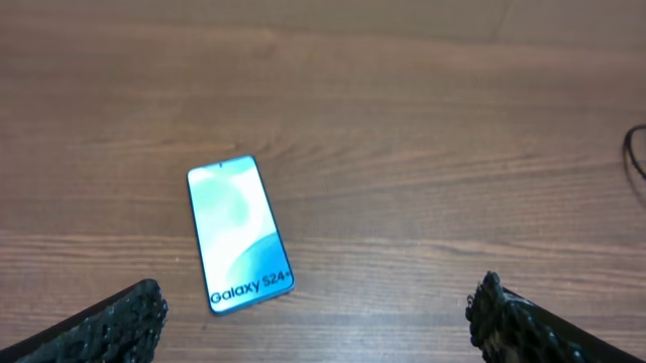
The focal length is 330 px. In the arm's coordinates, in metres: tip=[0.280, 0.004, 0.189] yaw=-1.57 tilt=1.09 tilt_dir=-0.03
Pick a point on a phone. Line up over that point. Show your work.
Phone: at (245, 262)
Where the gripper would land: below the image
Error right in the image ≈ -0.056 m
Error up in the image ≈ 0.086 m
Image right, in the arm's axes = (cos(yaw), sin(yaw)) = (cos(-1.57), sin(-1.57)) = (0.001, -1.000)
Image up, in the arm's axes = (-sin(yaw), cos(yaw)) = (1.000, 0.001)
Move = error right × image right + error up × image up = -0.056 × (0.001, -1.000) + 0.086 × (1.000, 0.001) = (0.086, 0.056) m
New position = tip + move = (0.280, 0.004) + (0.086, 0.056) = (0.366, 0.060) m
Length of the move = √(0.086² + 0.056²) = 0.103 m
Lined up before moving (within 0.02 m)? 0.103 ≥ 0.02, so no
